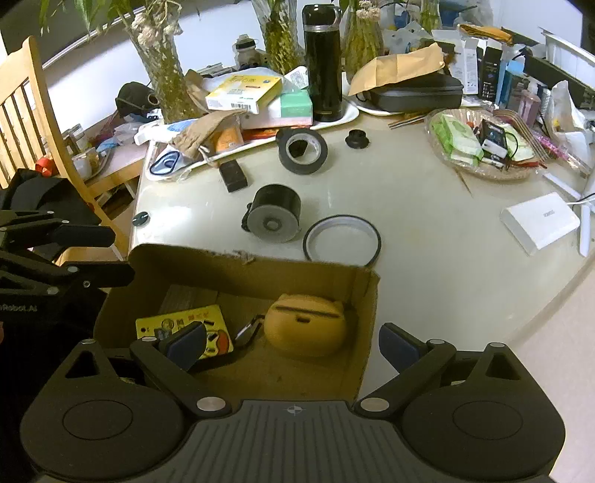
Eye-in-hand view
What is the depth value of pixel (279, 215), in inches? 11.9
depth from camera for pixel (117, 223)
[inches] 31.5
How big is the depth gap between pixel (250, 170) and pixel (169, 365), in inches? 14.3
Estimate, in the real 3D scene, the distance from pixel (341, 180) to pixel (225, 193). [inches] 6.9
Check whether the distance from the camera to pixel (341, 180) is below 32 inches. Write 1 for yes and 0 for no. 1
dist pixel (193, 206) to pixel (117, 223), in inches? 23.5
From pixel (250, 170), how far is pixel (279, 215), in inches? 6.8
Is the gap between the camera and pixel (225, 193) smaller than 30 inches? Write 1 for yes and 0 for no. 1
